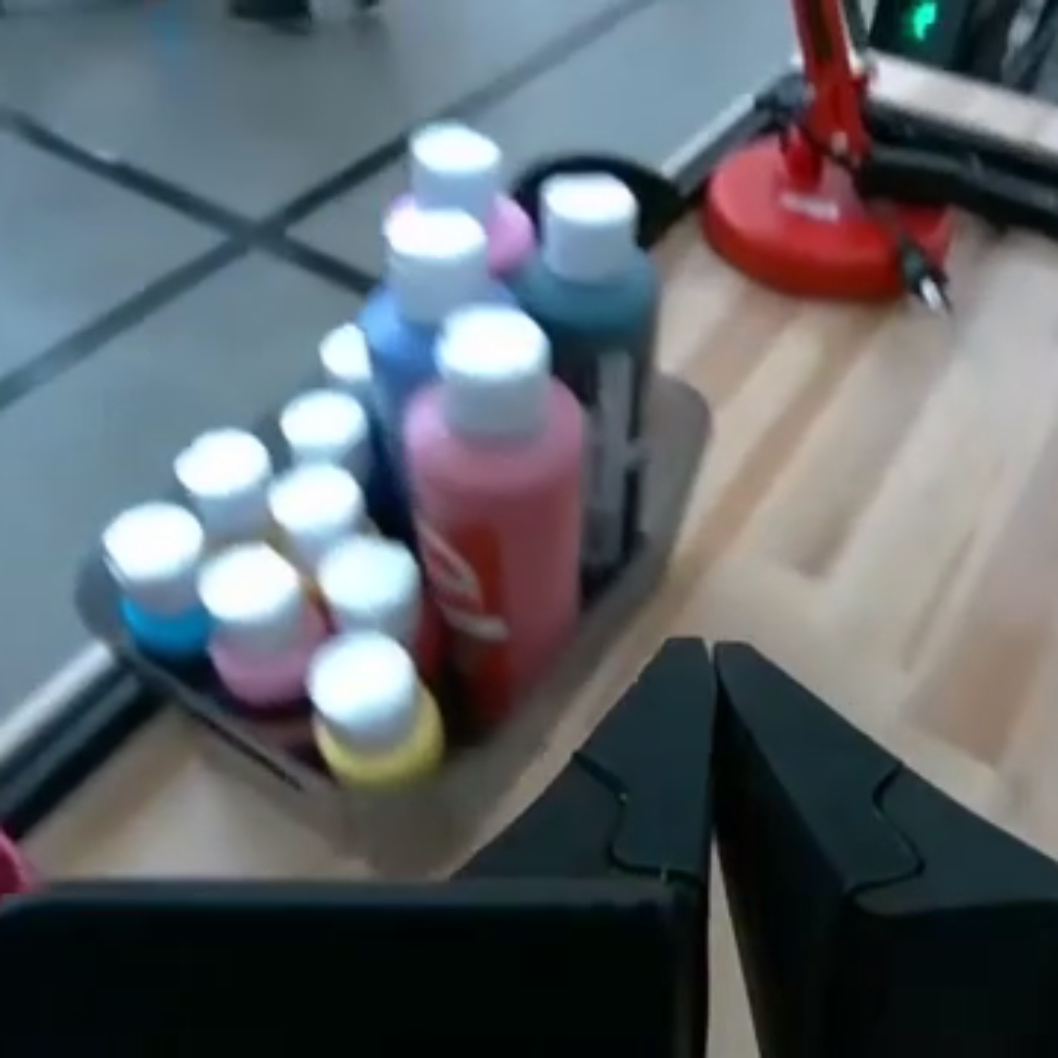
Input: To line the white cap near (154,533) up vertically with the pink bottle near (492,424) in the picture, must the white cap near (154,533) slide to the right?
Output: yes
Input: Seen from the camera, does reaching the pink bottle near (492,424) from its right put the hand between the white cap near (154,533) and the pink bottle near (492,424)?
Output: no
